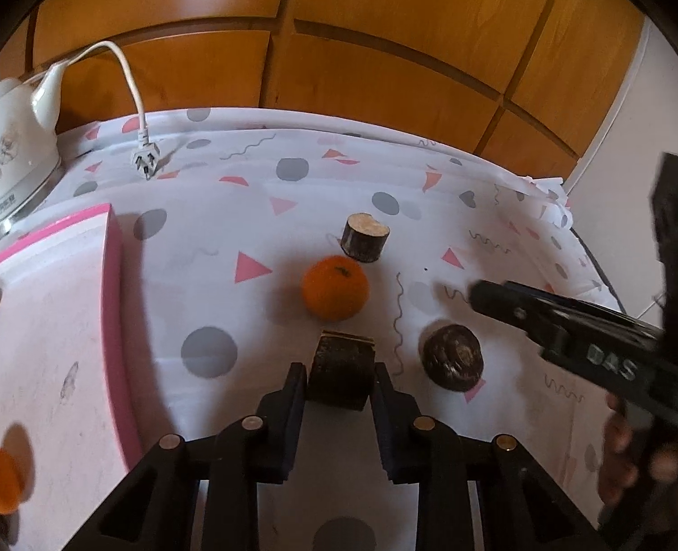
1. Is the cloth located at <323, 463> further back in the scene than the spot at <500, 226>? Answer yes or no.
no
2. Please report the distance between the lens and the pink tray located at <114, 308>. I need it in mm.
114 millimetres
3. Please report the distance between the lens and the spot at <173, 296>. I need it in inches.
5.7 inches
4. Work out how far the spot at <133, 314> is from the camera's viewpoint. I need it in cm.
12.7 centimetres
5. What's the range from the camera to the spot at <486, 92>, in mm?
348 millimetres
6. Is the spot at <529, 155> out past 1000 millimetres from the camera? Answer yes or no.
no
